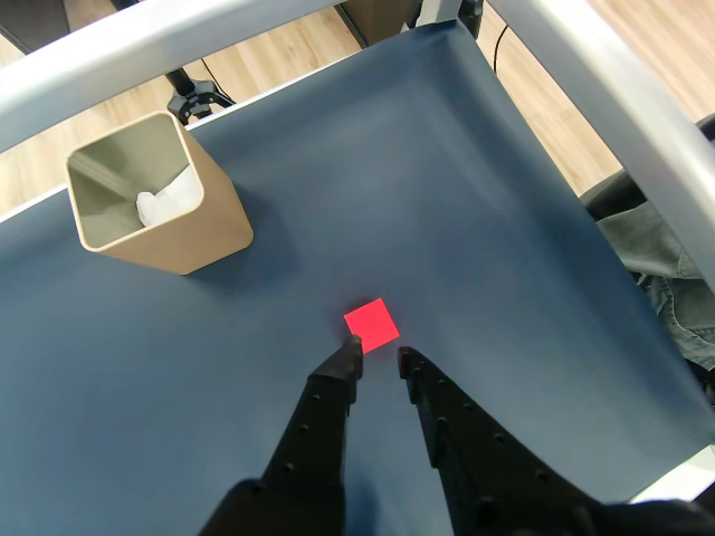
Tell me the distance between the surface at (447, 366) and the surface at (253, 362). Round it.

0.11 meters

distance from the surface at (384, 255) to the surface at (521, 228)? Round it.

0.08 meters

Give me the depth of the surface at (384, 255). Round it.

0.24 meters

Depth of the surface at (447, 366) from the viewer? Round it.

0.22 meters

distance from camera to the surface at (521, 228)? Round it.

0.24 meters

